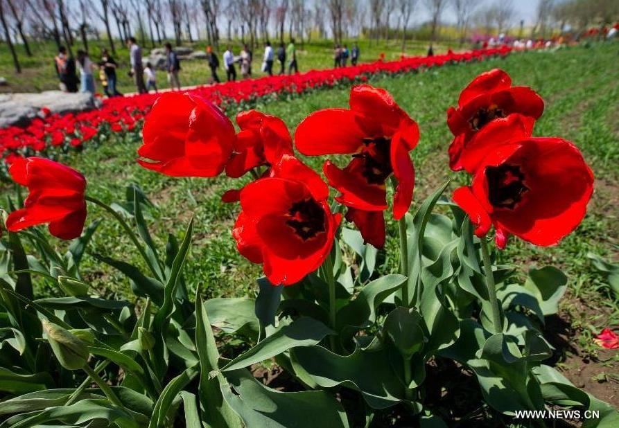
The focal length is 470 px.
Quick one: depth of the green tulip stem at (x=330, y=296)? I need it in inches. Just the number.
16.6
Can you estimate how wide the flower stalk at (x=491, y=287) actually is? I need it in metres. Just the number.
0.008
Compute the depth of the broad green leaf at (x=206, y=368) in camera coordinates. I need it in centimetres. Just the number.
40.7
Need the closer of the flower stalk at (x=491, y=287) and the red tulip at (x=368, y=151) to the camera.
red tulip
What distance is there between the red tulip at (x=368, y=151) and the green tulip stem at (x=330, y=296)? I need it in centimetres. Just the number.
14.1
